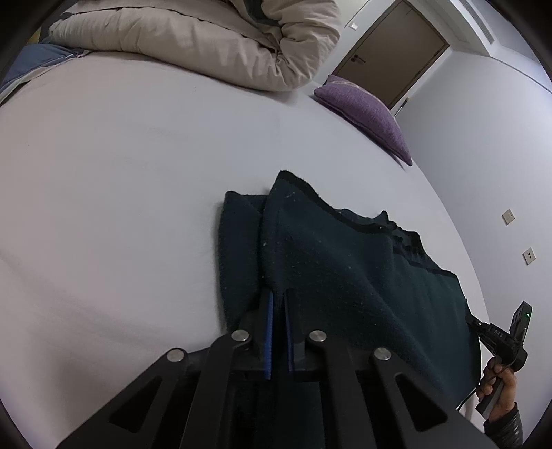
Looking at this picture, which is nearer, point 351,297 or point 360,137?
point 351,297

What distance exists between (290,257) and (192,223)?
7.6 centimetres

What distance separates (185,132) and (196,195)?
0.097m

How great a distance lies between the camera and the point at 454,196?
1290 millimetres

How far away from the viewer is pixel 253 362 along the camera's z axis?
0.068 m

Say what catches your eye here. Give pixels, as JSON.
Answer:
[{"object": "brown door", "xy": [397, 51]}]

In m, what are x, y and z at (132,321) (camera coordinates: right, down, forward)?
(-0.082, 0.047, 0.093)

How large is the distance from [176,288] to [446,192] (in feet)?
6.661

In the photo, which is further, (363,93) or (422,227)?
(363,93)

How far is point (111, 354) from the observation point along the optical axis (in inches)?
3.00

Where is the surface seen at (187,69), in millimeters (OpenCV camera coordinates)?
(-194, -366, 314)

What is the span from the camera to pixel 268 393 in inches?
3.95

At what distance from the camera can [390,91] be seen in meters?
1.923

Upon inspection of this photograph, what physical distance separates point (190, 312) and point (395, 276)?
20.5 cm

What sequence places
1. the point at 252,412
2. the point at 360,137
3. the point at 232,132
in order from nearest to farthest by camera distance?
the point at 252,412, the point at 232,132, the point at 360,137

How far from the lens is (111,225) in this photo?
11.3 centimetres

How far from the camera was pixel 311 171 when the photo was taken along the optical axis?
10.89 inches

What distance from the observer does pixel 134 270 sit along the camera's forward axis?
4.28 inches
